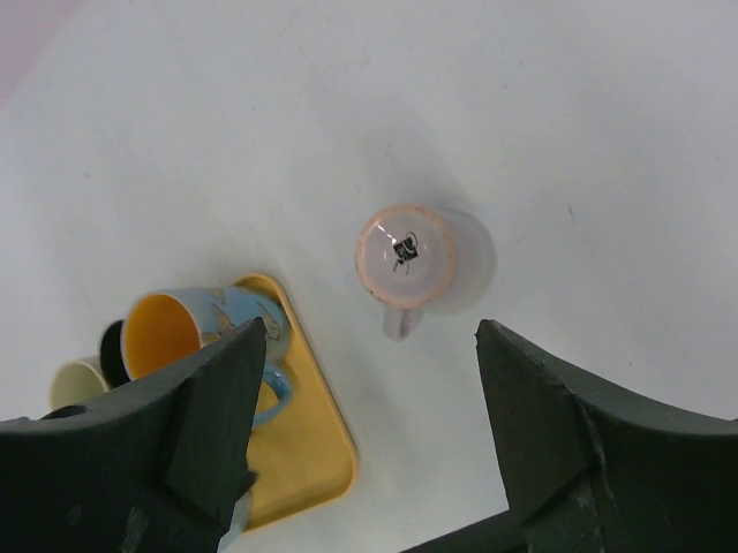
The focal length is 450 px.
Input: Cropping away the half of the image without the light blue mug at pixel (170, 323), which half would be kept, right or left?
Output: Left
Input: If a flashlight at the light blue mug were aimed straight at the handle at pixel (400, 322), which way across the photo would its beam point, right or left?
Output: Right
